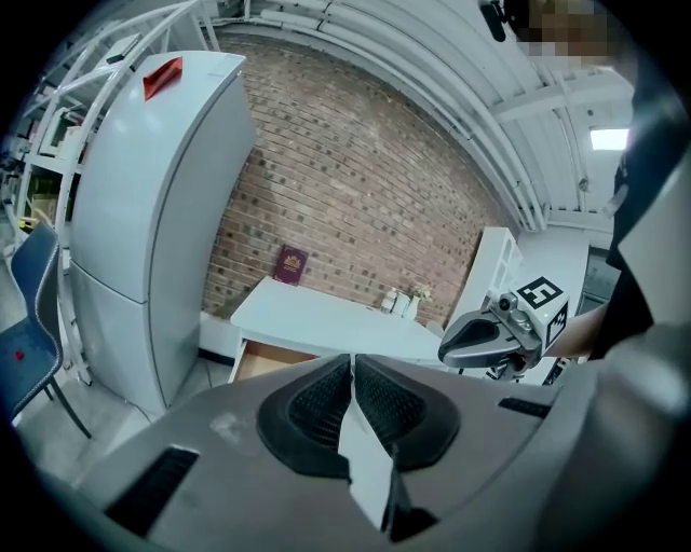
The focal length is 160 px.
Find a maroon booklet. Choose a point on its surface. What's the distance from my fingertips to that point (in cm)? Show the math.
Where the fingertips would meet: at (359, 350), depth ≈ 11.0 cm
Maroon booklet: at (292, 261), depth ≈ 93.5 cm
Ahead = object depth − fingertip depth = 93.5 − 11.0 = 82.5 cm
Right of the fingertips ≈ -34.1 cm
Down from the fingertips ≈ -13.5 cm
Total distance = √(ahead² + right² + down²) = √(82.5² + (-34.1)² + (-13.5)²) = 90.3 cm
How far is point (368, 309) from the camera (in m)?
1.114
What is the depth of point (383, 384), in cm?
7.2
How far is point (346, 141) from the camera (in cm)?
89.7
